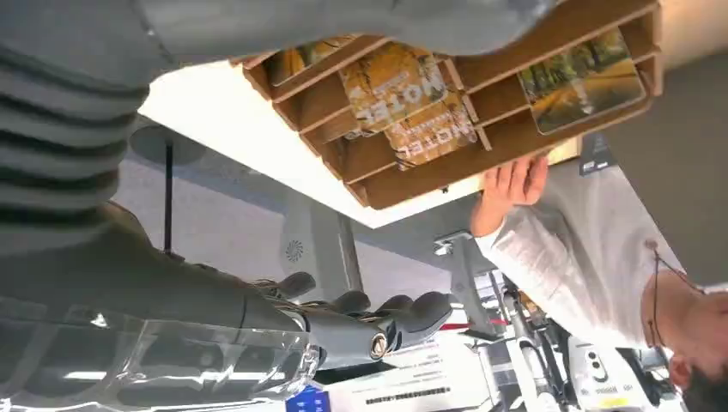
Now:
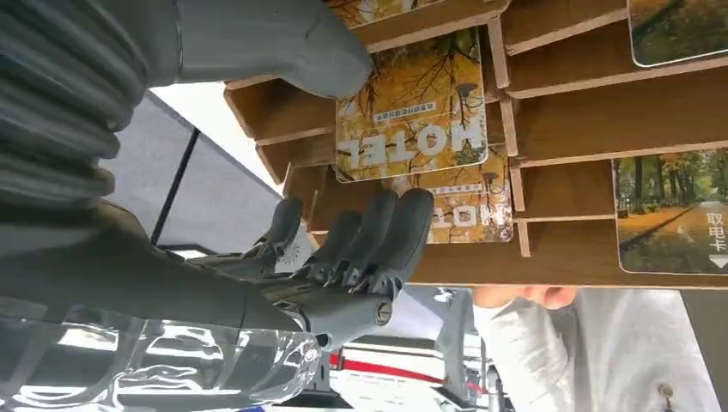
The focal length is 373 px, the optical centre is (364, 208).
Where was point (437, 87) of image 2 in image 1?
[406, 62]
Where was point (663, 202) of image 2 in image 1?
[551, 88]
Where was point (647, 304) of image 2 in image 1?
[615, 183]
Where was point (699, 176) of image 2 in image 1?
[564, 67]
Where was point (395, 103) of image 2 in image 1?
[384, 79]
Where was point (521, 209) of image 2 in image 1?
[476, 119]
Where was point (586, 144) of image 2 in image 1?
[499, 69]
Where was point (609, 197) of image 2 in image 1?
[523, 96]
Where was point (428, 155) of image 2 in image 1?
[414, 103]
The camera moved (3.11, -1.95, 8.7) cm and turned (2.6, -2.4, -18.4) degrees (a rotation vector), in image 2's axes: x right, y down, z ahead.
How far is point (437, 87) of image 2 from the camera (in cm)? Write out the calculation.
Same point in image 1: (406, 62)
Lens distortion: small
With the camera's turn undone = (406, 62) rotated by (-2.6, 2.4, 18.4) degrees = (462, 103)
Disparity in x = 462 - 437 = 25 px
Pixels from centre = 462 - 364 = 98 px
Depth = (focal length * move right - pixels from centre * move ahead) / disparity = (373 * 3.11 - 98 * 8.7) / 25 = (1160.03 - 852.6) / 25 = 307.43 / 25 = 12.3 cm
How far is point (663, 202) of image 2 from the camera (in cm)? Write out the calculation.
Same point in image 1: (551, 88)
Lens distortion: small
With the camera's turn undone = (551, 88) rotated by (-2.6, 2.4, 18.4) degrees = (595, 172)
Disparity in x = 595 - 663 = -68 px
Pixels from centre = 595 - 364 = 231 px
Depth = (focal length * move right - pixels from centre * move ahead) / disparity = (373 * 3.11 - 231 * 8.7) / (-68) = (1160.03 - 2009.7) / (-68) = -849.67 / (-68) = 12.5 cm
